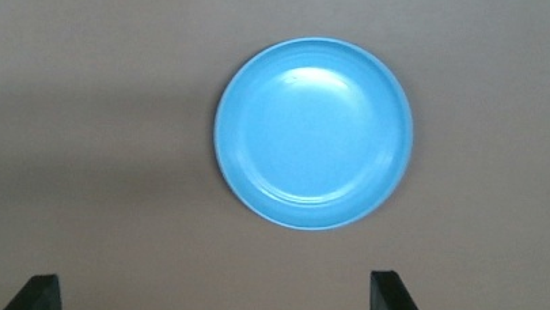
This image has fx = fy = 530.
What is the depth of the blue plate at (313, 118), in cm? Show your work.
Actual size ≈ 19.9 cm
Opposite edges: (215, 133), (412, 133)
Size in the image = 412 - 215 = 197 px
Distance = focal length · actual size / size in the image = 530 · 19.9 / 197 = 53.5 cm
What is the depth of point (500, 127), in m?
0.554
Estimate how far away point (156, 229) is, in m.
0.564
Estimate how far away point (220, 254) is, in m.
0.567
